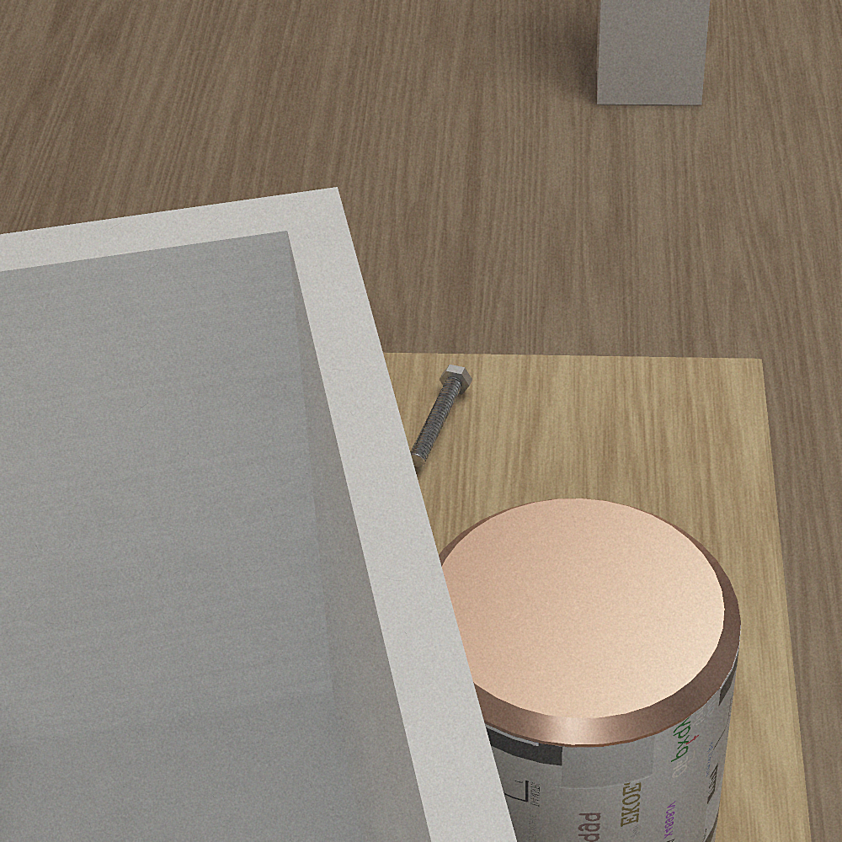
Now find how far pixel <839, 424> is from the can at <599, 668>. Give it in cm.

122.4

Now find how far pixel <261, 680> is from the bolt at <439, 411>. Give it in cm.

12.8

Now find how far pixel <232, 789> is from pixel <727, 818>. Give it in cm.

13.6

